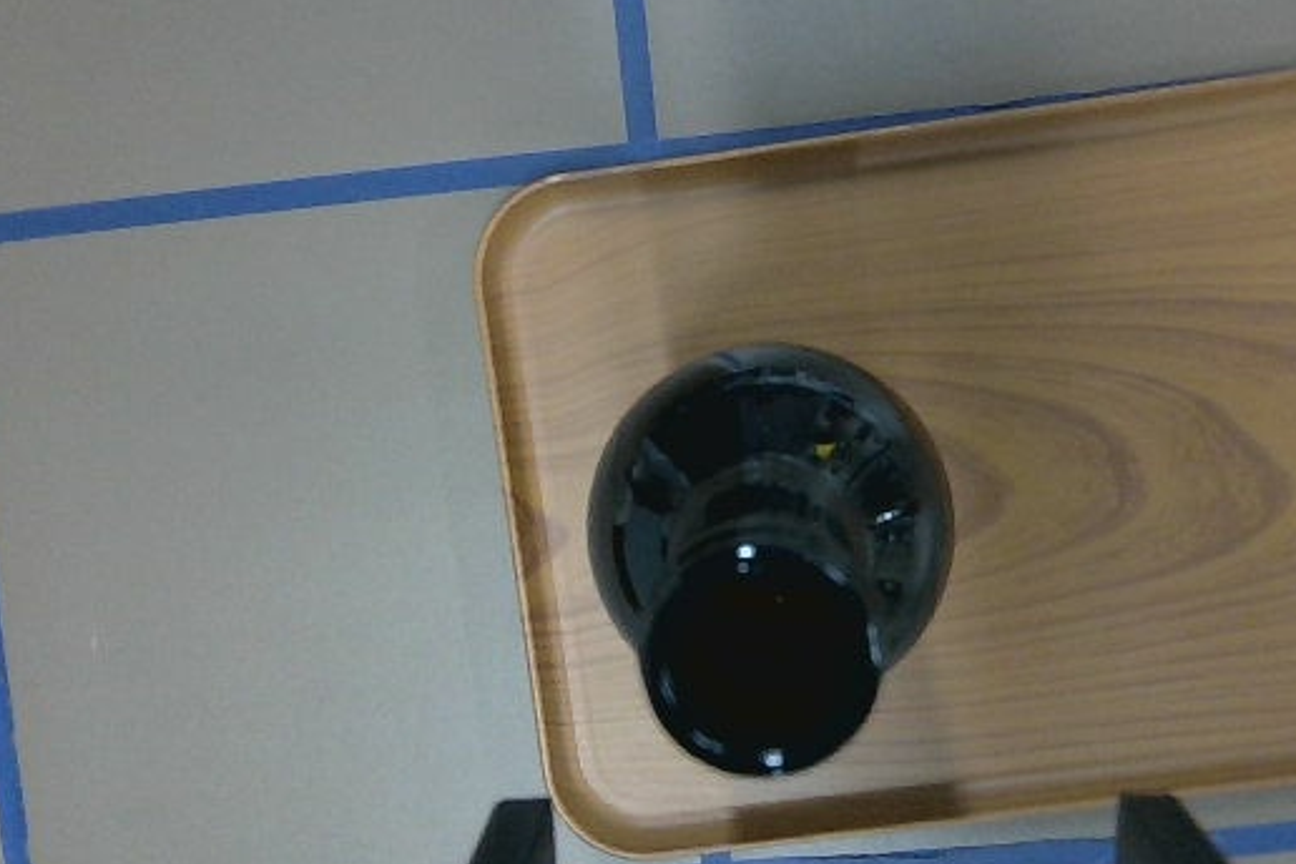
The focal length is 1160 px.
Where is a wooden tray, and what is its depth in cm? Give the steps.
Position in the image: (1166, 315)
Edges: (953, 121), (1046, 805)
Span in the image = sqrt((1046 - 953)^2 + (805 - 121)^2) = 690 px
Actual span ≈ 22.5 cm
Depth = focal length * actual span / span in the image = 1160 * 22.5 / 690 = 37.8 cm
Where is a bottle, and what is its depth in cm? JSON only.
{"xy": [769, 503], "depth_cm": 19.1}
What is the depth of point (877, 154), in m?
0.37
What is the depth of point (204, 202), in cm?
38.4
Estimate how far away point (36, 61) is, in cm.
38.4
